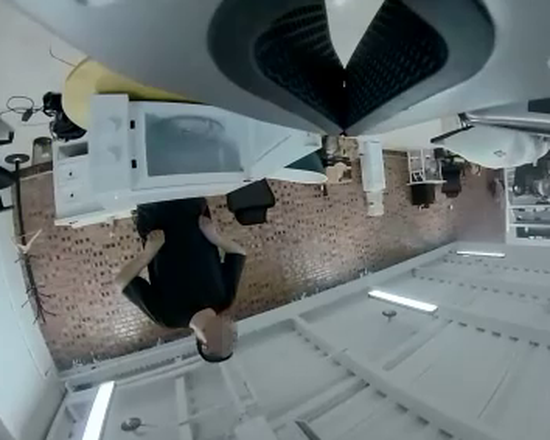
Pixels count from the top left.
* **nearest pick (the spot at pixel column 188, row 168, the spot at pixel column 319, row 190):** the spot at pixel column 188, row 168
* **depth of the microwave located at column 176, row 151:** 0.8 m
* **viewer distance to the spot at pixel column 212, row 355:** 1.1 m
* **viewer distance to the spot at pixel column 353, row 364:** 2.2 m
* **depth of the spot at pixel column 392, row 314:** 2.6 m
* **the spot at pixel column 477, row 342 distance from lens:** 1.9 m
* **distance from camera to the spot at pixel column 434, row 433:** 1.1 m
